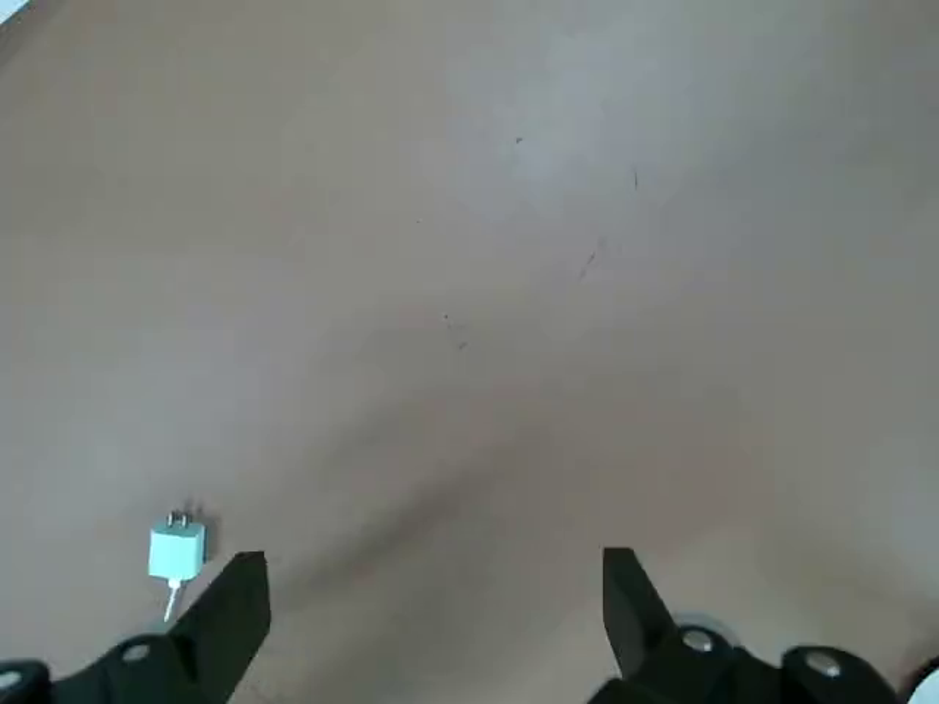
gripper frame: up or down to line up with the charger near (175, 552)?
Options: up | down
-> down
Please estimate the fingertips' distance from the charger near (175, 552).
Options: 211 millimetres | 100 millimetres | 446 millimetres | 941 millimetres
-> 446 millimetres
